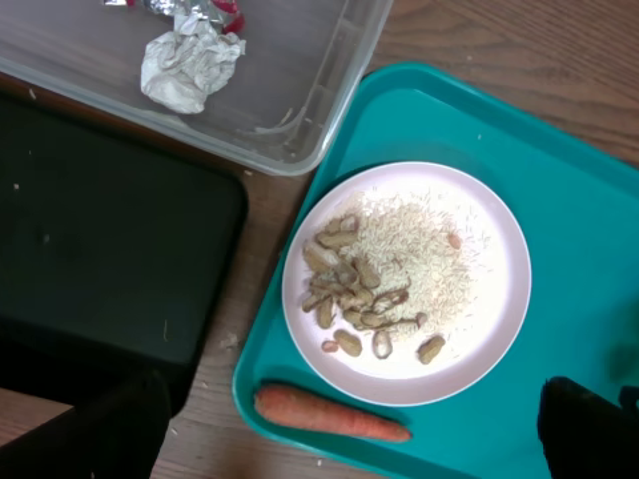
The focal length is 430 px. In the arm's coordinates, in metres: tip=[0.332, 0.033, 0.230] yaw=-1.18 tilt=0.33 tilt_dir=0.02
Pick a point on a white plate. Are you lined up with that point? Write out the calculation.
White plate: at (402, 385)
Where the gripper would land: (316, 240)
Offset right in the picture ≈ 0.067 m
Offset up in the picture ≈ -0.118 m
Picture right, in the arm's axes = (cos(yaw), sin(yaw)) = (cos(-1.18), sin(-1.18)) = (0.381, -0.925)
Picture up, in the arm's axes = (-sin(yaw), cos(yaw)) = (0.925, 0.381)
Move = offset right · picture right + offset up · picture up = 0.067 · (0.381, -0.925) + (-0.118) · (0.925, 0.381) = (-0.084, -0.107) m
New position = tip + move = (0.332, 0.033) + (-0.084, -0.107) = (0.248, -0.074) m
Length of the move = √((-0.084)² + (-0.107)²) = 0.136 m
Lined up (within 0.02 m)? 0.136 ≥ 0.02, so no
